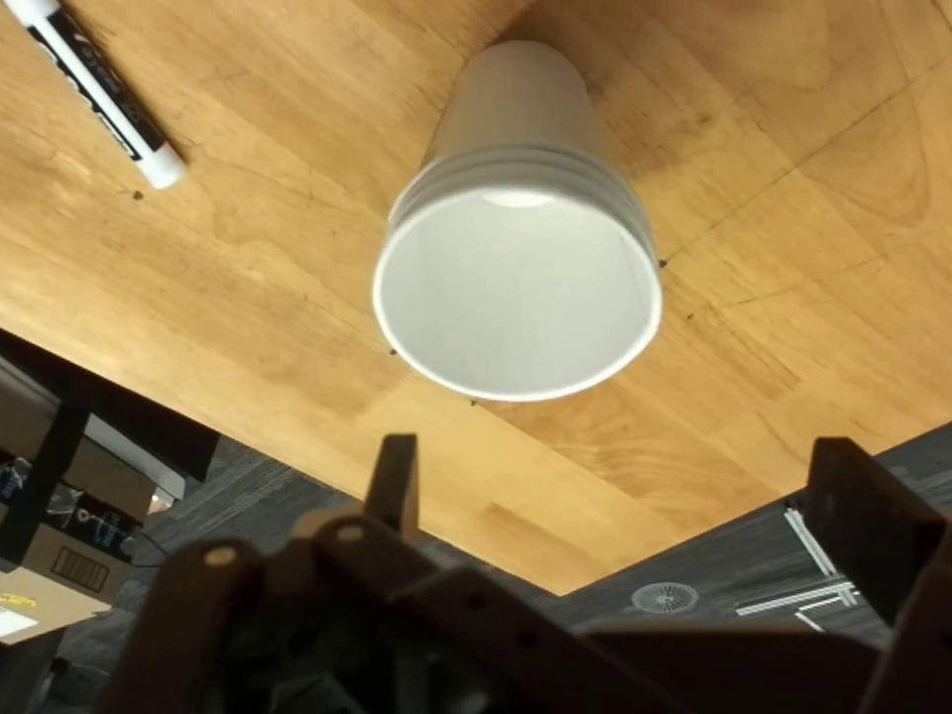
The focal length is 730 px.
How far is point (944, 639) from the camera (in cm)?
8.4
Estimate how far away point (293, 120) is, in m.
0.332
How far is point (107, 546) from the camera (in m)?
1.049
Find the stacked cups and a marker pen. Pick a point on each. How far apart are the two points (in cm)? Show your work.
Stacked cups: pixel (520, 297), depth ≈ 25.5 cm
Marker pen: pixel (99, 94), depth ≈ 31.0 cm
Gap in the image plane ≈ 19.8 cm
Depth gap = 31.0 − 25.5 = 5.5 cm
Straight-line distance = √(gap in the image plane² + depth gap²) = √(19.8² + 5.5²) = 20.5 cm
